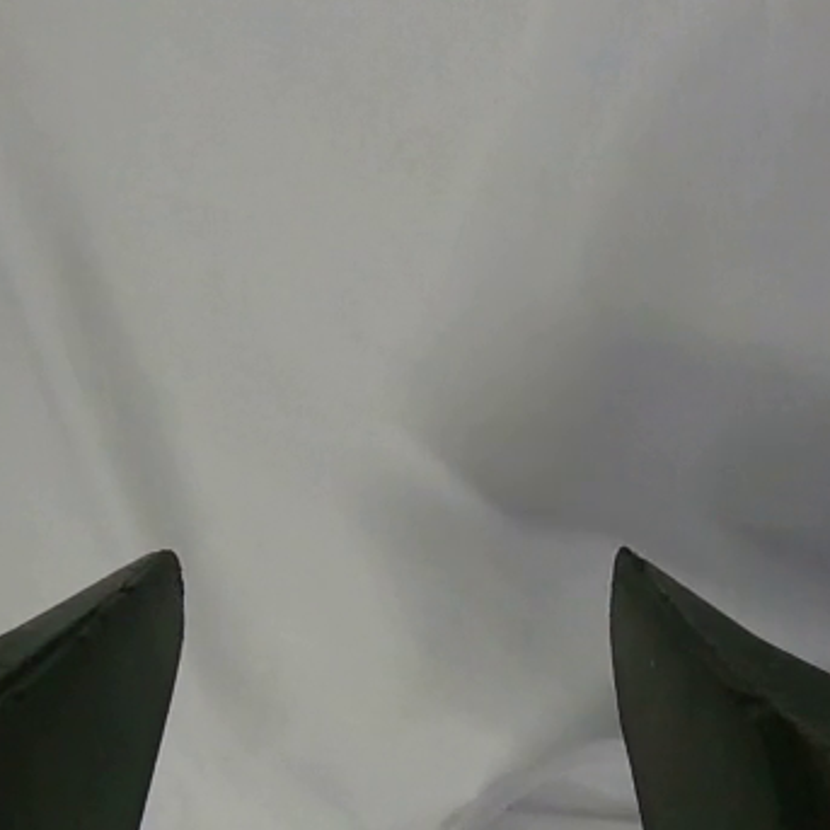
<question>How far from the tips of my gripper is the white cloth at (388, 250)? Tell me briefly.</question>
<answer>The white cloth at (388, 250) lies roughly 0.061 meters from the fingertips.</answer>
